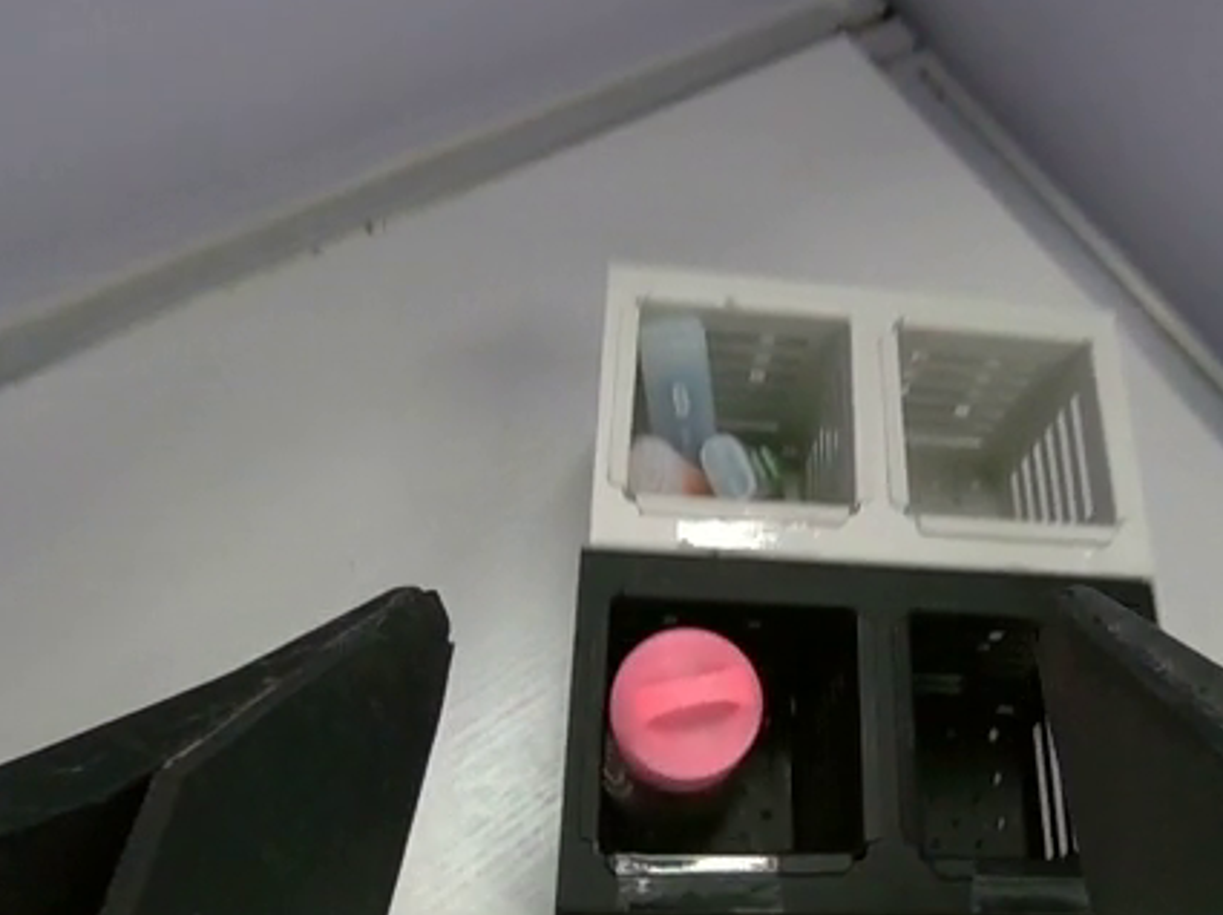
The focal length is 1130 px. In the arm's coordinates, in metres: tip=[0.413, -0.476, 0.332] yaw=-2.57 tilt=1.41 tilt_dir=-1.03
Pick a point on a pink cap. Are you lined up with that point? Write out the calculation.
Pink cap: at (689, 686)
Going straight down, the gripper lands at: (637, 872)
Offset right in the image ≈ 0.009 m
Offset up in the image ≈ 0.043 m
Image right, in the arm's axes = (cos(yaw), sin(yaw)) = (cos(-2.57), sin(-2.57)) = (-0.841, -0.541)
Image up, in the arm's axes = (-sin(yaw), cos(yaw)) = (0.541, -0.841)
Move = offset right × image right + offset up × image up = 0.009 × (-0.841, -0.541) + 0.043 × (0.541, -0.841) = (0.016, -0.041) m
Target = tip + move = (0.413, -0.476) + (0.016, -0.041) = (0.429, -0.517) m
Distance to move = √(0.016² + (-0.041)²) = 0.044 m
Lined up (within 0.02 m)? 0.044 ≥ 0.02, so no
